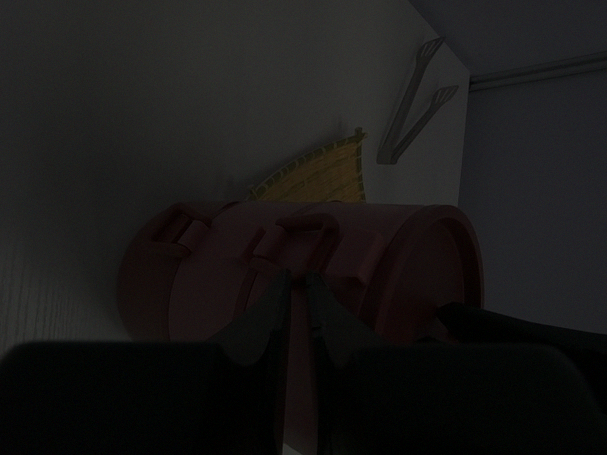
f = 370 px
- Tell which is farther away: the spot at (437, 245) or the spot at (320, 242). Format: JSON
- {"result": "spot at (437, 245)"}
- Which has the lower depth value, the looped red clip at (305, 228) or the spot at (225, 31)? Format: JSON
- {"result": "looped red clip at (305, 228)"}
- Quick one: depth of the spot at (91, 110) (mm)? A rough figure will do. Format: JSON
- {"result_mm": 266}
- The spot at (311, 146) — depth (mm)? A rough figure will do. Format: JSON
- {"result_mm": 449}
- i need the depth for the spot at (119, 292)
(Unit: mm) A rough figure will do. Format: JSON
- {"result_mm": 285}
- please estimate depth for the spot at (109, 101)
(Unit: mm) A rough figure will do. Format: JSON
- {"result_mm": 275}
